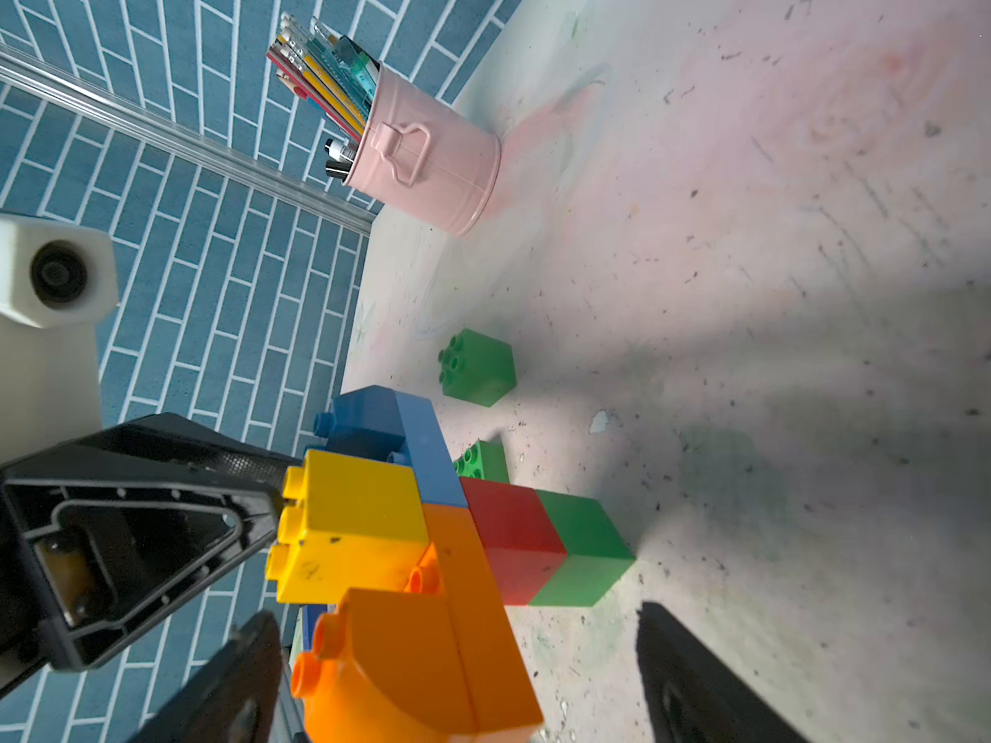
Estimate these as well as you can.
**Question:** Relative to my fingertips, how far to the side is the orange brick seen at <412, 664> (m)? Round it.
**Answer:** left by 0.01

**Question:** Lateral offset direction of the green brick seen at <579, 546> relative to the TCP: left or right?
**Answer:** right

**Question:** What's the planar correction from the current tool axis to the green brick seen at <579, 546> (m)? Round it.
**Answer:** right by 0.05; down by 0.04

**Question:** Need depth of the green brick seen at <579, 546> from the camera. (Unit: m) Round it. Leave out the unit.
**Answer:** 0.17

